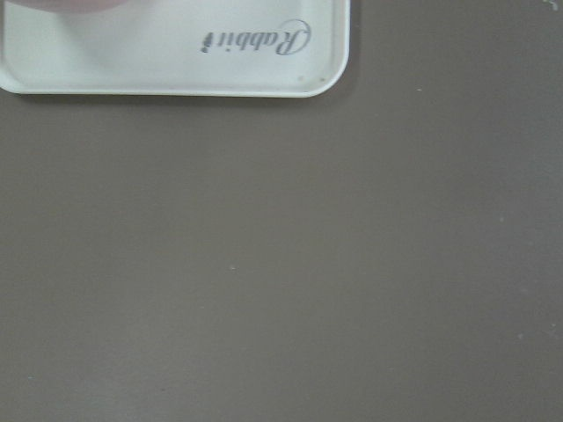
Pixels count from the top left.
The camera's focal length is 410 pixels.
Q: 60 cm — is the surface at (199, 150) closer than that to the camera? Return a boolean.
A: True
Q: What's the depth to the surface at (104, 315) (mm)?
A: 352 mm
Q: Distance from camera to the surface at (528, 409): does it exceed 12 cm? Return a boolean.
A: True
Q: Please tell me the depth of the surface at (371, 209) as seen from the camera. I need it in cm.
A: 31.8 cm
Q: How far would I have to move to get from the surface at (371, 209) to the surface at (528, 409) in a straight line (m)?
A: 0.190 m
